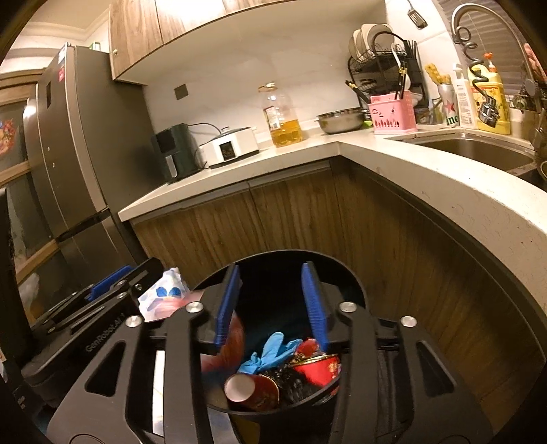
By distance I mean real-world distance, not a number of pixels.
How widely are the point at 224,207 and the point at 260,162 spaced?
0.724 ft

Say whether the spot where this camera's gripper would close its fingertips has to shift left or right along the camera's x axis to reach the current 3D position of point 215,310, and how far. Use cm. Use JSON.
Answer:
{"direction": "left", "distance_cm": 2.5}

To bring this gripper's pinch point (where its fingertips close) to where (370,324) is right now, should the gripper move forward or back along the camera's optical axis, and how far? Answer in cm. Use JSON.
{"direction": "back", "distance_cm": 6.4}

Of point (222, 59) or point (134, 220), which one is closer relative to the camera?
point (134, 220)

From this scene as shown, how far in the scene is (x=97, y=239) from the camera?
2.355 ft

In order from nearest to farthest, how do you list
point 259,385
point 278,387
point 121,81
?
1. point 259,385
2. point 278,387
3. point 121,81

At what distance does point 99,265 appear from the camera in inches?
30.88

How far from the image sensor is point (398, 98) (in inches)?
17.99

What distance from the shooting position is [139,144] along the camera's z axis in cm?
101.0

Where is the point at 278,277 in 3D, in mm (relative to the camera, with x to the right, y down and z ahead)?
(11, 92, 311)

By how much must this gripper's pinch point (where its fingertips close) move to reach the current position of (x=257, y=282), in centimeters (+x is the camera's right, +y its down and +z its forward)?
(-2.2, 6.6, 18.6)

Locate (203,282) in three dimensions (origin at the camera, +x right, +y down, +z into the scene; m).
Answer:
(-0.096, 0.092, 0.276)

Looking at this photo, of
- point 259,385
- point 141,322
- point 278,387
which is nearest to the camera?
point 141,322

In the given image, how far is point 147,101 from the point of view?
1089 millimetres

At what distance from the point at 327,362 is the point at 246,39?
151.7 centimetres

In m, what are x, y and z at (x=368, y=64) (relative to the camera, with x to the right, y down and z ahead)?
(0.509, -0.804, 0.782)

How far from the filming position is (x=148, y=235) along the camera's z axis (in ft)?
2.778

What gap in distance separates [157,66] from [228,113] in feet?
1.882

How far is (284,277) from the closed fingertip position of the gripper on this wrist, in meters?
0.189

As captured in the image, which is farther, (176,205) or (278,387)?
(176,205)

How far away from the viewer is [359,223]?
2.337 feet

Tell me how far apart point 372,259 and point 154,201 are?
0.859 meters

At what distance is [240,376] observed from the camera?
233mm

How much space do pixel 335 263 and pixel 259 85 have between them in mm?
1180

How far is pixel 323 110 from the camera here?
1.094m

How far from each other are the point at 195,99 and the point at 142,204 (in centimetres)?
76.1

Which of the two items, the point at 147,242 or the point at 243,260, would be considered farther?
the point at 147,242
